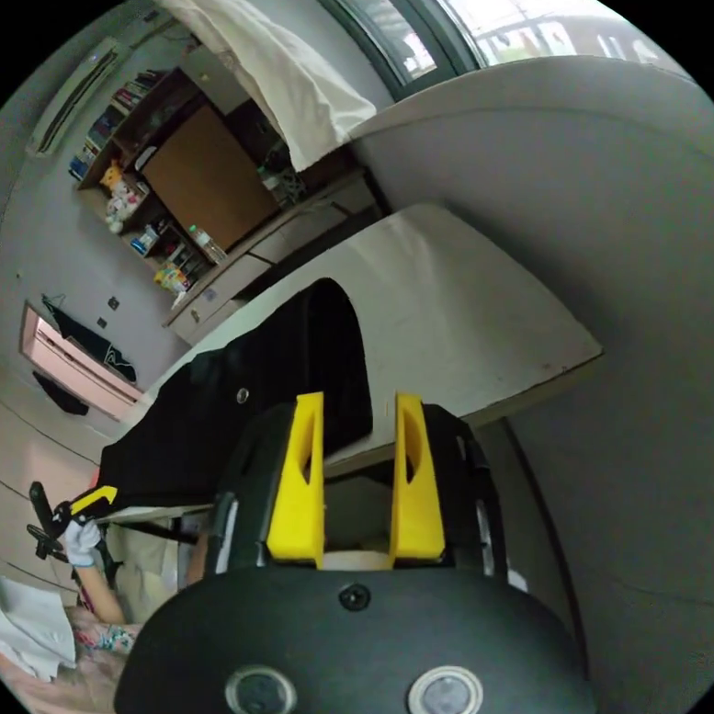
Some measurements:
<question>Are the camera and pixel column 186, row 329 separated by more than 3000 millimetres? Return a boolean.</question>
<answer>False</answer>
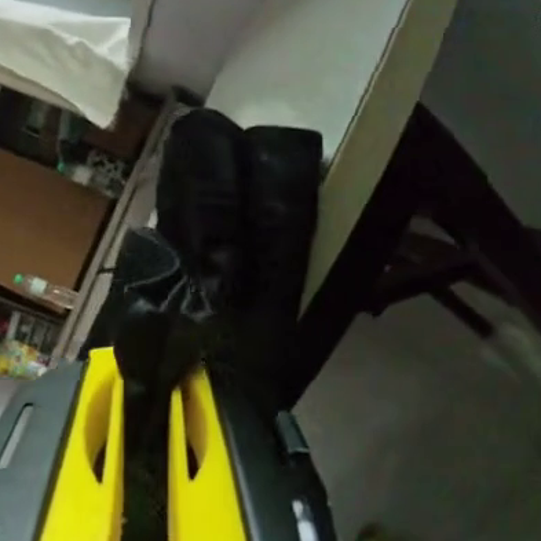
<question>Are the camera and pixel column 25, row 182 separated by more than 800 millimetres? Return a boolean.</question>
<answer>True</answer>
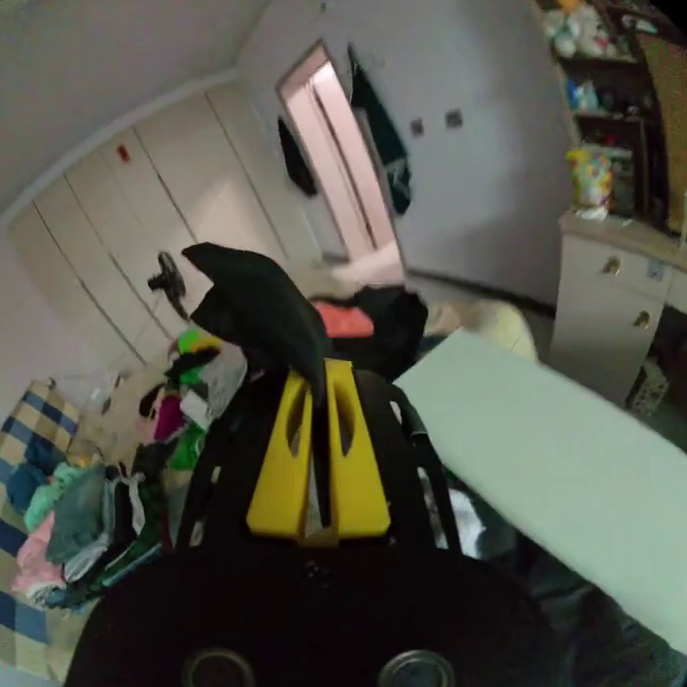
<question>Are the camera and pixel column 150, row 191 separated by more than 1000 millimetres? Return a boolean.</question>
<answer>True</answer>
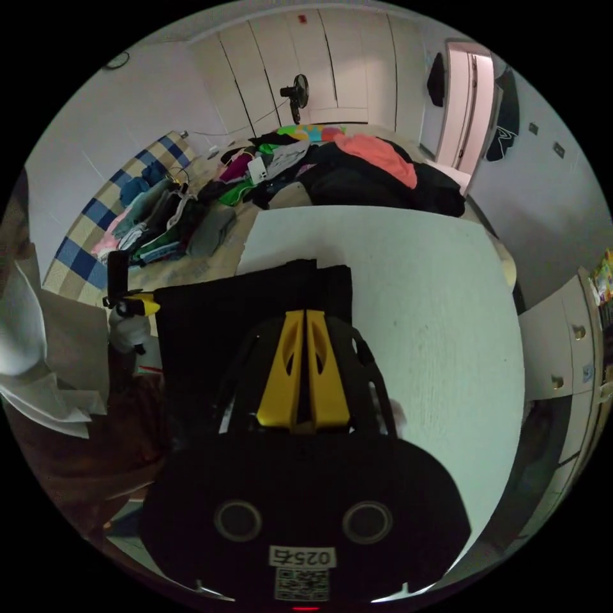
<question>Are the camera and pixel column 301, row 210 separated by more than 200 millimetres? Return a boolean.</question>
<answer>True</answer>
